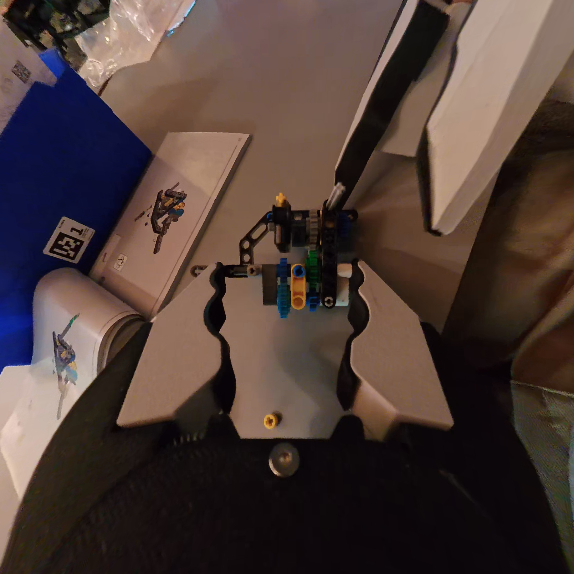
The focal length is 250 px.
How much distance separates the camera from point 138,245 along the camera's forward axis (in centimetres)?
25.0

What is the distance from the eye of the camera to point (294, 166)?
19.9 cm

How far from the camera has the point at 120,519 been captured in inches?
1.68

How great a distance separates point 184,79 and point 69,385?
366mm

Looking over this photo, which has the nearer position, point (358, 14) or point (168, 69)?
point (358, 14)

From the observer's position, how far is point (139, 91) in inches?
14.47

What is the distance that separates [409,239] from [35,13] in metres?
4.866

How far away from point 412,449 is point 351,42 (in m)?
0.291

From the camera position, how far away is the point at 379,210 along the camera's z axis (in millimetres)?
158

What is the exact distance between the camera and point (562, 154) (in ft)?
0.558

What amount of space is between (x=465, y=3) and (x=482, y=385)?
0.160m

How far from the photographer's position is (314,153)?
0.194m

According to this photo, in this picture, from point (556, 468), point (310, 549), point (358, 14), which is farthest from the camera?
point (358, 14)

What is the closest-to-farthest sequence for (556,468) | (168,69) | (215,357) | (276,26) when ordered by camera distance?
(215,357)
(556,468)
(276,26)
(168,69)

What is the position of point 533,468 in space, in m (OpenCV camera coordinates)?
(0.051, 0.038, 0.052)

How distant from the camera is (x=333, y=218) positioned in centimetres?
13.1

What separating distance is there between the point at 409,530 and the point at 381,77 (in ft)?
0.553

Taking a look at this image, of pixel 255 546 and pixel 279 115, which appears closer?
pixel 255 546

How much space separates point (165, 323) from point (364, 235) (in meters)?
0.123

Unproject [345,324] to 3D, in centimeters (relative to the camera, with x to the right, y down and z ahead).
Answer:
(3.4, 2.1, 14.7)

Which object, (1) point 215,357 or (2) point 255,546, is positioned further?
(1) point 215,357

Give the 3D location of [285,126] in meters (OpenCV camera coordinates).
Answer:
(-0.001, -0.139, 0.216)

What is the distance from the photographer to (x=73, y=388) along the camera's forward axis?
21.0 centimetres
